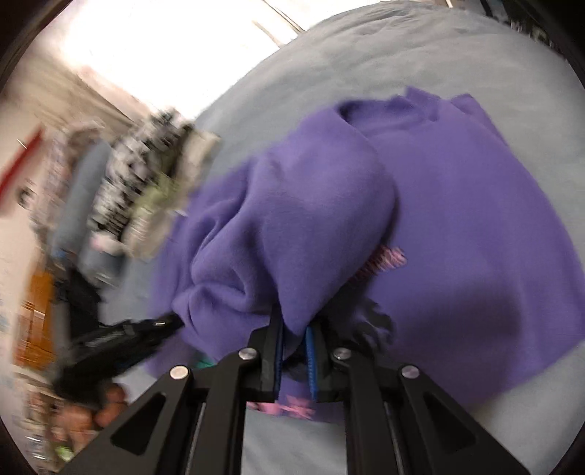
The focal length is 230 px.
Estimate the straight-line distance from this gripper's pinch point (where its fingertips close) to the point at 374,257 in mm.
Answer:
60

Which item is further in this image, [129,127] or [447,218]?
[129,127]

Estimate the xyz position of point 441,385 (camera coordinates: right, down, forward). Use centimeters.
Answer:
(8.3, 7.6, 8.9)

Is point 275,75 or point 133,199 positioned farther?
point 275,75

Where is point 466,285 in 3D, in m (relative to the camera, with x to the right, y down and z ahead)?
(0.101, 0.020, 0.103)

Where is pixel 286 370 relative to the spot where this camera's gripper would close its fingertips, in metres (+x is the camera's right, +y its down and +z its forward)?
(-0.007, 0.047, 0.012)

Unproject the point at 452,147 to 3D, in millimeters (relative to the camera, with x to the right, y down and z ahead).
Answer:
(129, -86, 136)

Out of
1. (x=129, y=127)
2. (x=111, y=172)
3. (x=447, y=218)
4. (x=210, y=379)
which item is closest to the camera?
(x=210, y=379)

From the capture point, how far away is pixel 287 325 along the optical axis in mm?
105

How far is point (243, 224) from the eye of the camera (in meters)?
0.113

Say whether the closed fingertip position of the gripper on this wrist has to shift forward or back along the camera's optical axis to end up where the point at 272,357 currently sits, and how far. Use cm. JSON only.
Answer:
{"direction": "back", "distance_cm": 5.0}

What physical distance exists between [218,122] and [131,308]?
0.614m

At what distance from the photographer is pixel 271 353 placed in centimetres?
8.1

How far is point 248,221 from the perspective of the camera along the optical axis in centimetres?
11.3

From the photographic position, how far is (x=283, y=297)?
0.352 feet

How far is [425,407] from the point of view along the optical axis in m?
0.047

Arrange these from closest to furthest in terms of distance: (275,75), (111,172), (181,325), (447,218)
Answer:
(447,218)
(181,325)
(111,172)
(275,75)

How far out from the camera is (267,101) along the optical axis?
43.0 centimetres

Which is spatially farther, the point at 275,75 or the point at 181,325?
the point at 275,75

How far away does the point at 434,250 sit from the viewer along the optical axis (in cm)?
12.0

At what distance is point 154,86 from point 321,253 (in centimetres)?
142.5

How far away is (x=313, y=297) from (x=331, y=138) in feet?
0.402

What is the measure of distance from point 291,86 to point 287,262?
0.470 metres

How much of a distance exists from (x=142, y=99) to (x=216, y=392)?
59.28 inches

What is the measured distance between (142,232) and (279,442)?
1.549ft

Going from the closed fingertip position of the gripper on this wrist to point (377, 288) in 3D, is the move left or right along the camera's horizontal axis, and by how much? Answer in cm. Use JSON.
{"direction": "right", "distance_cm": 5.0}

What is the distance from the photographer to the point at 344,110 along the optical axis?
20.7 cm
